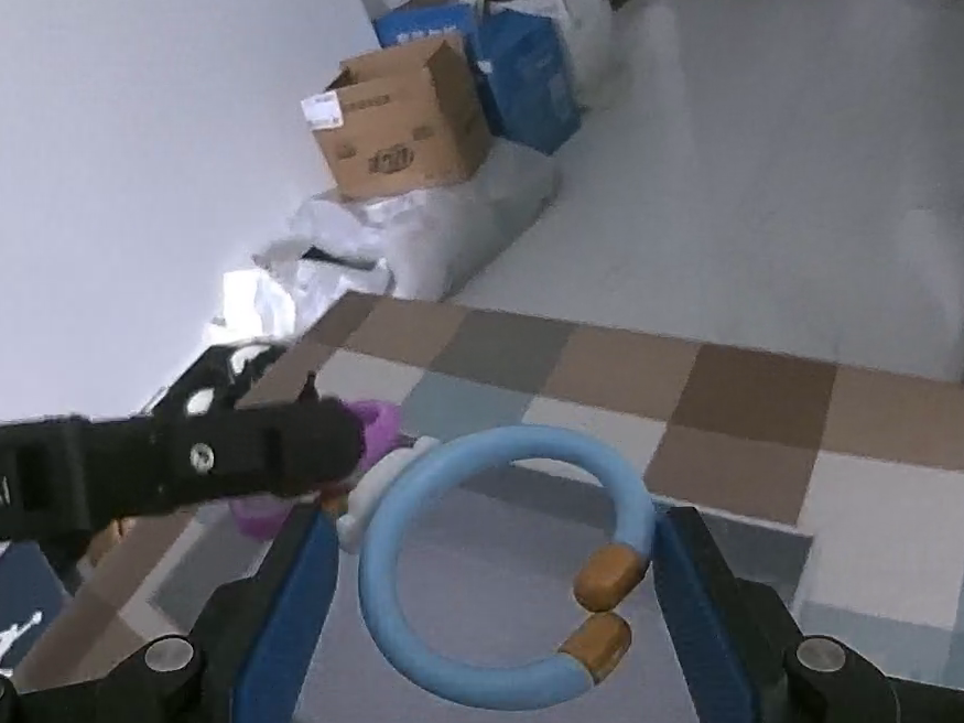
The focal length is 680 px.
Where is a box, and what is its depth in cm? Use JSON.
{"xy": [398, 121], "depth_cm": 109.4}
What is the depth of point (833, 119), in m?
1.225
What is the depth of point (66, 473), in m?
0.085
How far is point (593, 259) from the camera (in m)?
1.100
